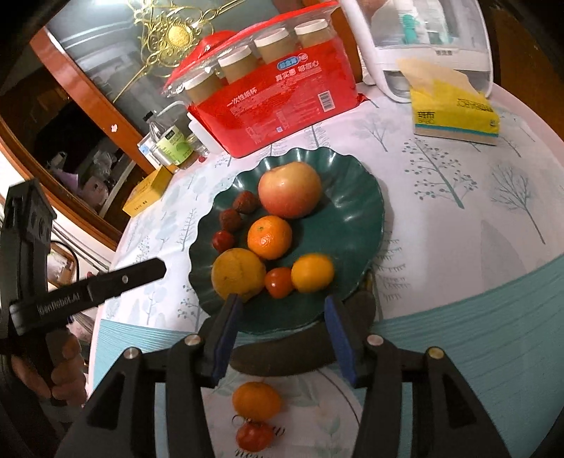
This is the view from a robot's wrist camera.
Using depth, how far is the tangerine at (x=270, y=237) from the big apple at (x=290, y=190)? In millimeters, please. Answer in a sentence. The direct distance between the tangerine at (x=270, y=237) and the big apple at (x=290, y=190) works out to 48 mm.
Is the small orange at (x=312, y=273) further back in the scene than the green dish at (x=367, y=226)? no
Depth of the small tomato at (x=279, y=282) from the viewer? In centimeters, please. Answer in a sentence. The distance from the camera to the small tomato at (x=279, y=282) is 19.0 cm.
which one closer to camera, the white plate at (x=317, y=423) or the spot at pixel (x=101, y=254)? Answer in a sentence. Of the spot at pixel (x=101, y=254) and the white plate at (x=317, y=423), the one nearer the lens is the white plate at (x=317, y=423).
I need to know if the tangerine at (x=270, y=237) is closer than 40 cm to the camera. yes
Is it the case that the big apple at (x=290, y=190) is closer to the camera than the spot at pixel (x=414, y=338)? no
